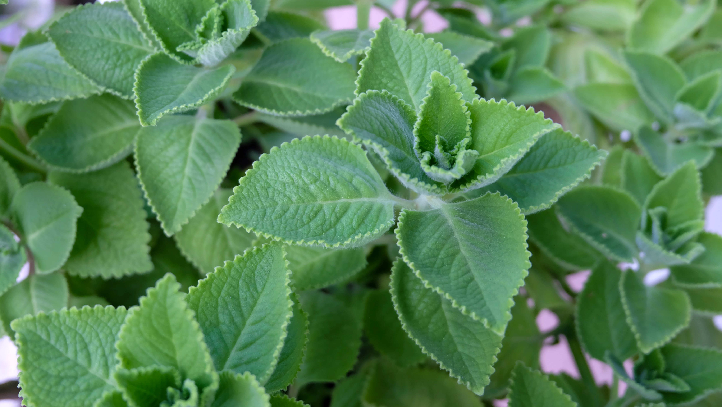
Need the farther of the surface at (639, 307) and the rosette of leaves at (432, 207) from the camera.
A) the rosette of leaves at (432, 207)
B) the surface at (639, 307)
B)
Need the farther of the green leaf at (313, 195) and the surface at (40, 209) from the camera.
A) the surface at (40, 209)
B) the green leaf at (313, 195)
A)
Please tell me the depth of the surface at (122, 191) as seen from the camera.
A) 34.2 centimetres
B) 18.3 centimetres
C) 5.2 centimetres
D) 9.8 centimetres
A)
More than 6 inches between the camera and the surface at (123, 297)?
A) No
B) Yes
B)
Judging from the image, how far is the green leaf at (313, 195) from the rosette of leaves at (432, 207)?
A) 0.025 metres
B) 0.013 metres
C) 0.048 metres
C)
